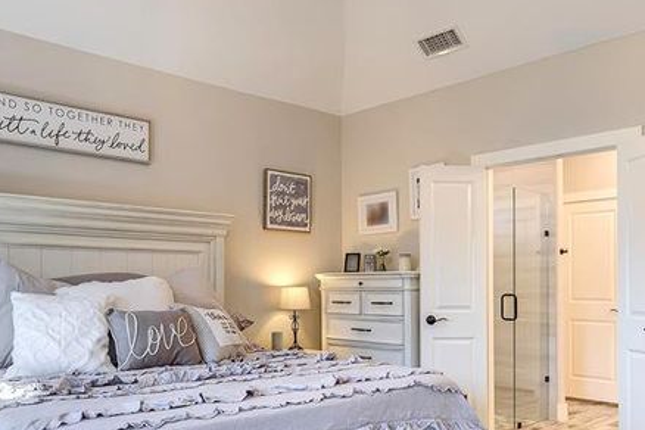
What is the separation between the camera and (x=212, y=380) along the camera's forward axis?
2.42 meters

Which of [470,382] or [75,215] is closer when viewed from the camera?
[75,215]

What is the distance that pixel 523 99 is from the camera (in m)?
4.20

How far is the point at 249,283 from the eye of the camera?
14.7 ft

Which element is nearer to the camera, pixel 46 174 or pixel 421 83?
pixel 46 174

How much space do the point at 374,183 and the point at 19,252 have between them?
2.75 meters

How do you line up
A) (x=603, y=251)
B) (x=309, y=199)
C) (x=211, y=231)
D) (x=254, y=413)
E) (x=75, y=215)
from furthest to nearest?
(x=603, y=251), (x=309, y=199), (x=211, y=231), (x=75, y=215), (x=254, y=413)

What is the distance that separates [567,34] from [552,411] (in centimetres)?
306

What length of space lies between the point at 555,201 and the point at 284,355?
11.0 ft

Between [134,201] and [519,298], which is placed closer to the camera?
[134,201]

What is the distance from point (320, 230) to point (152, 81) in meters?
1.79

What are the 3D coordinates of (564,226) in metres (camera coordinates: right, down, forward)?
(2.40, 0.13, 6.38)

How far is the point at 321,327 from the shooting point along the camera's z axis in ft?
15.9

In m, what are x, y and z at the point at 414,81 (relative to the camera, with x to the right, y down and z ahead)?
(0.66, -0.97, 4.71)

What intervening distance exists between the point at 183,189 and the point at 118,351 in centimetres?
168

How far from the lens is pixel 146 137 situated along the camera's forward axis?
393 centimetres

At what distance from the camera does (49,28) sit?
11.5 ft

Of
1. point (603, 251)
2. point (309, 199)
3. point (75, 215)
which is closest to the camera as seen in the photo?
point (75, 215)

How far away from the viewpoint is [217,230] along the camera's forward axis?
412 centimetres

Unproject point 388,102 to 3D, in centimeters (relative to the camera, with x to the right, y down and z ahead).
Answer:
(50, -87, 495)

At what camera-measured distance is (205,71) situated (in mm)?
4248

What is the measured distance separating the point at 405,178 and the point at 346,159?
2.12 feet

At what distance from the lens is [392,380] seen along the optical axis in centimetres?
245
